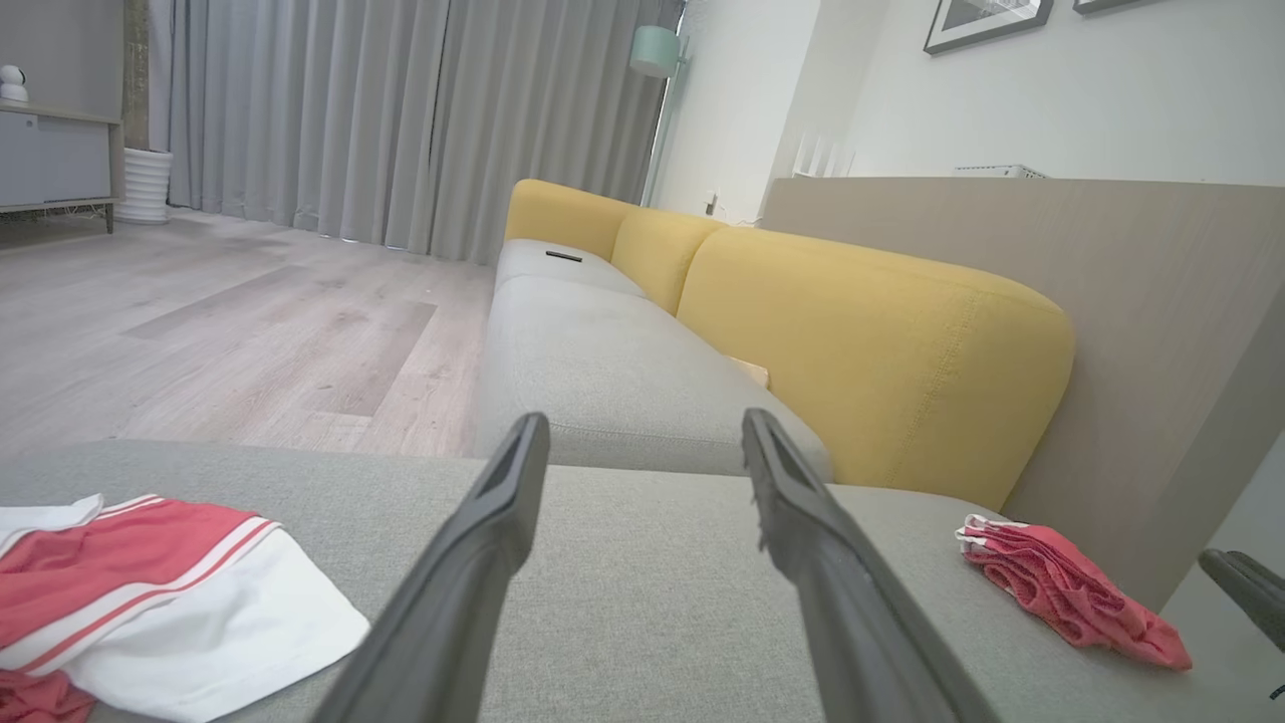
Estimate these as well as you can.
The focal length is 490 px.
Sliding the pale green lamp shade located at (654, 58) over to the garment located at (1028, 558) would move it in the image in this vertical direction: down.
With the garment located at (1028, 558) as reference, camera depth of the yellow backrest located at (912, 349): farther.
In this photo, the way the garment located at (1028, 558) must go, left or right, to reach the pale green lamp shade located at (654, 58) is left.
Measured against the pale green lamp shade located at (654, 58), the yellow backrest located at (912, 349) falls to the right in the image.
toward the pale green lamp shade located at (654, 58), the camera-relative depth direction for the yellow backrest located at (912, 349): farther
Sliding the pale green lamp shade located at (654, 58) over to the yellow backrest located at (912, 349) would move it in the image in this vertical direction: down.
